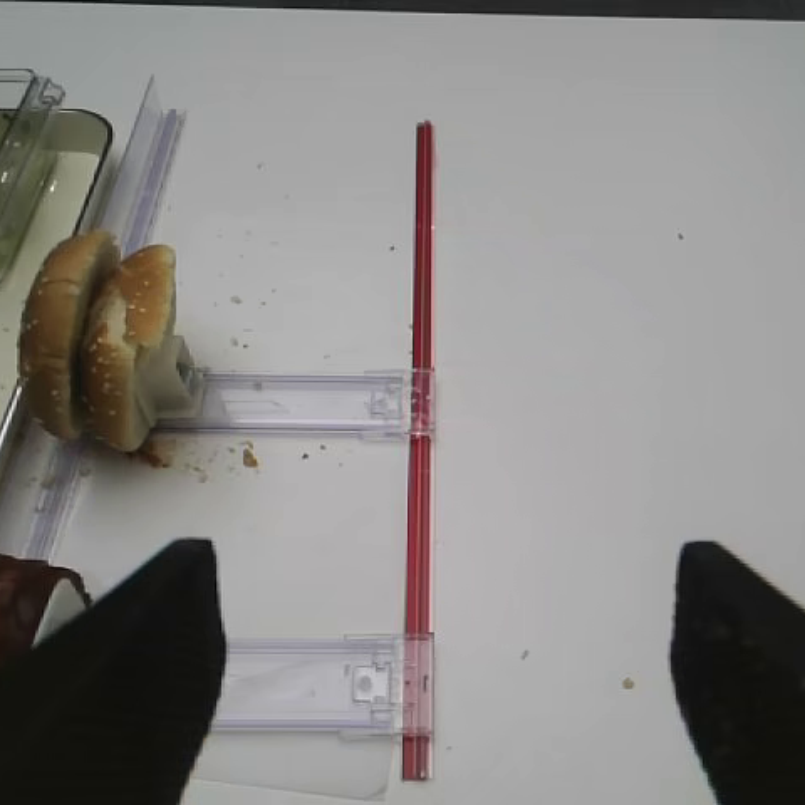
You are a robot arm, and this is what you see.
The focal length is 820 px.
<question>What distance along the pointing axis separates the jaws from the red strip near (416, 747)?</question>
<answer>14.0 centimeters in the pointing direction.</answer>
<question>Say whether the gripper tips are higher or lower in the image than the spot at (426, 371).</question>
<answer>In the image, the gripper tips appear lower than the spot at (426, 371).</answer>
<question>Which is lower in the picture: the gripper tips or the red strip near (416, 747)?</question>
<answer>In the picture, the red strip near (416, 747) appears lower than the gripper tips.</answer>
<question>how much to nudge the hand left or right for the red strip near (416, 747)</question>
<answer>It comes to 1.1 centimeters left.</answer>
